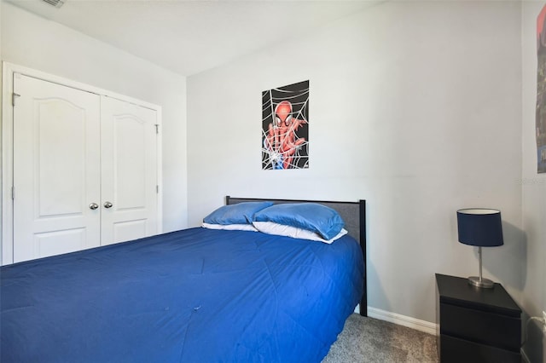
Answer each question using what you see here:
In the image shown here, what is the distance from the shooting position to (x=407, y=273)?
196cm

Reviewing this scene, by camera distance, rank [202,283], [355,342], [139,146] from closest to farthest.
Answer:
[202,283] < [355,342] < [139,146]

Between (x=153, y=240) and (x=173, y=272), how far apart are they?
851 mm

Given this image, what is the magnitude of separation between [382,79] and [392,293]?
182 cm

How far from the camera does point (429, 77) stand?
188cm

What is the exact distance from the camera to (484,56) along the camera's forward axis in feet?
5.53

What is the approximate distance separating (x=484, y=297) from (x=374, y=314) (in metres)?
0.91

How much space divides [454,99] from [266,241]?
1773 mm

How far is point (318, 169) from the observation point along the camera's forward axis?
238 centimetres

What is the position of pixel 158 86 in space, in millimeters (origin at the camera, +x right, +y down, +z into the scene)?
(-1504, -1247, 3133)

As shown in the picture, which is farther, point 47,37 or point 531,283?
point 47,37

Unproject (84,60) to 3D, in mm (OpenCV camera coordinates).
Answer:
(-1937, -1246, 2449)

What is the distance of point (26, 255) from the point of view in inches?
82.3

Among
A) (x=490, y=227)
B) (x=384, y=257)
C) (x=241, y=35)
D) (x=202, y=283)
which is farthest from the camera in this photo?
(x=241, y=35)

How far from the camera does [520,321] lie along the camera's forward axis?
1.24 m

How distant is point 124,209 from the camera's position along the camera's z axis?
9.13 feet

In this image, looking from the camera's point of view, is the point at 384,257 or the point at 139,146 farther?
the point at 139,146

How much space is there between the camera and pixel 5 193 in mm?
1974

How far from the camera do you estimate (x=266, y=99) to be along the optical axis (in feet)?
8.91

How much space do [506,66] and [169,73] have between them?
349 centimetres

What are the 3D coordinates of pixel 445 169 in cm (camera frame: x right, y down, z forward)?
(131, -9, 181)

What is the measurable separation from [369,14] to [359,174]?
1.42m

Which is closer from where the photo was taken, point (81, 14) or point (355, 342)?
point (355, 342)
